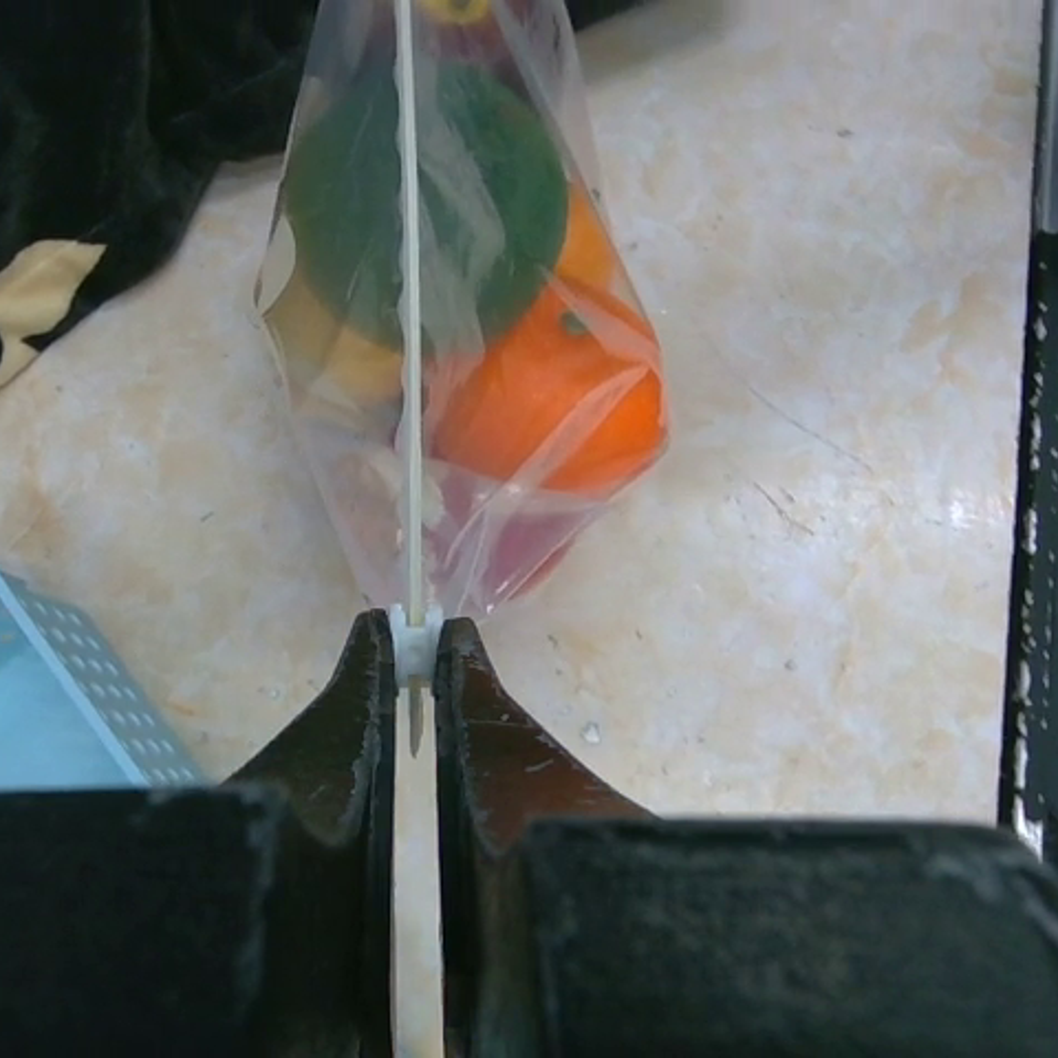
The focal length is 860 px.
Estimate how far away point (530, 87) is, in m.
0.24
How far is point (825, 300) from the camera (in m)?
0.40
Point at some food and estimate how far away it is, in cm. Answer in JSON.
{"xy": [492, 170], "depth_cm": 23.0}
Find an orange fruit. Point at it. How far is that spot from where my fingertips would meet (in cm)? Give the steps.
Where the fingertips would meet: pixel (424, 641), depth ≈ 14.9 cm
Orange fruit: pixel (556, 408), depth ≈ 24.6 cm
Ahead = object depth − fingertip depth = 24.6 − 14.9 = 9.7 cm
Right of the fingertips ≈ 3.8 cm
Down from the fingertips ≈ -5.4 cm
Distance = √(ahead² + right² + down²) = √(9.7² + 3.8² + (-5.4)²) = 11.7 cm
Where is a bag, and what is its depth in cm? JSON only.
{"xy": [463, 340], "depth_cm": 23.2}
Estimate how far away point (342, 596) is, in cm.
40.2
